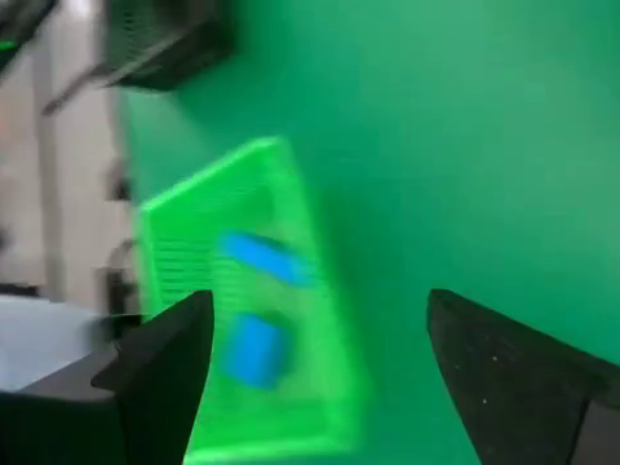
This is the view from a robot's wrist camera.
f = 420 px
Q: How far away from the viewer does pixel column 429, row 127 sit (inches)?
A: 9.3 inches
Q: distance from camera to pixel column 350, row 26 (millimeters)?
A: 269 millimeters
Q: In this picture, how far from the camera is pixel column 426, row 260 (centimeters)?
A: 23.1 centimeters
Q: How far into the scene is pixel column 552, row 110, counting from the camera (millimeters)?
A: 208 millimeters
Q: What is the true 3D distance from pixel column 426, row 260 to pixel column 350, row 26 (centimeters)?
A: 15.6 centimeters
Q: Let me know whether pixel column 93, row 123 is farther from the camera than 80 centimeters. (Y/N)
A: Y
